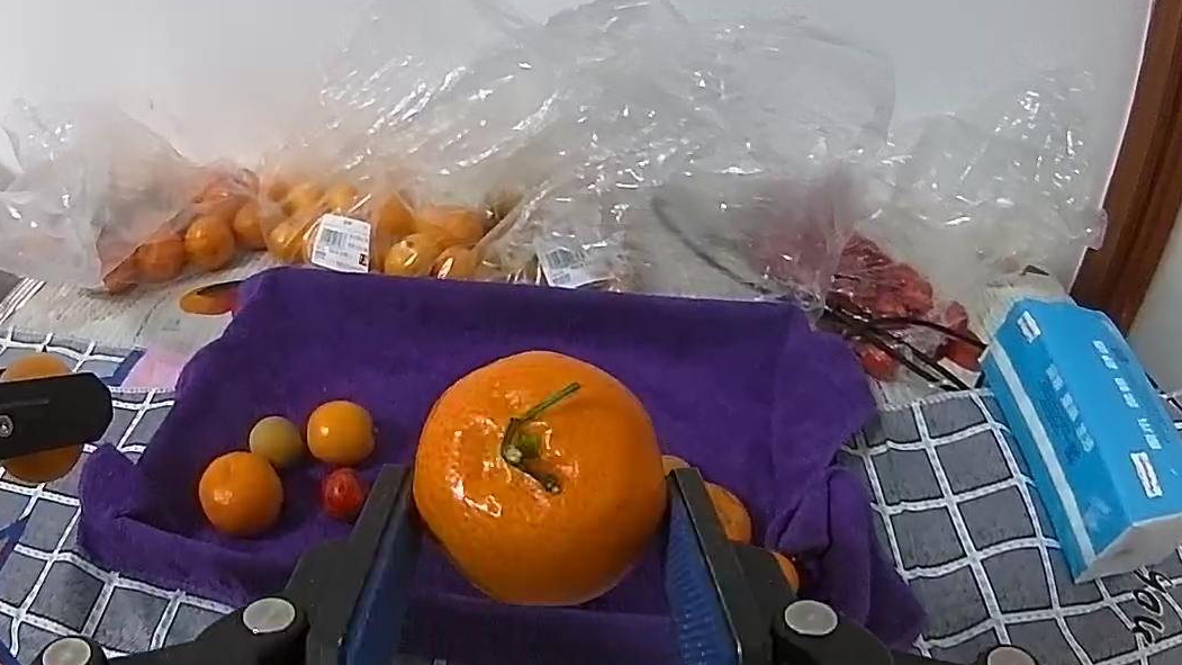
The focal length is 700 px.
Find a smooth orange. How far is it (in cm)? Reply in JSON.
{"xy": [535, 460], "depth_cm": 10.2}
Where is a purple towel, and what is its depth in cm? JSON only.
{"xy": [754, 395], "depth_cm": 37.3}
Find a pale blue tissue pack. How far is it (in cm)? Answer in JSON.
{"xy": [1122, 491], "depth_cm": 23.0}
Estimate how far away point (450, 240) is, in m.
0.461
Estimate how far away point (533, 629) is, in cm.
23.9
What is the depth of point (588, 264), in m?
0.430
